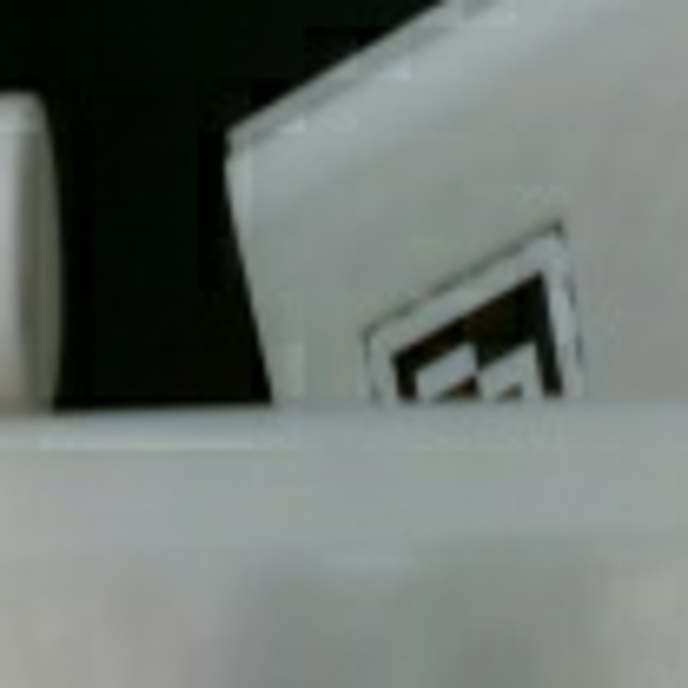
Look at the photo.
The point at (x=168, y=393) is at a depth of 14.3 cm.
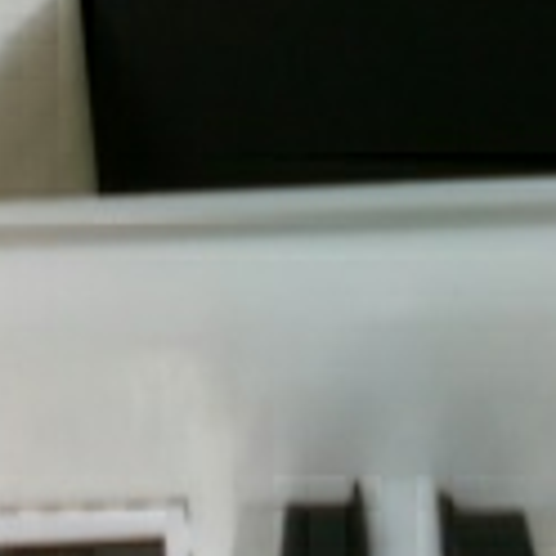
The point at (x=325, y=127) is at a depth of 12.8 cm.
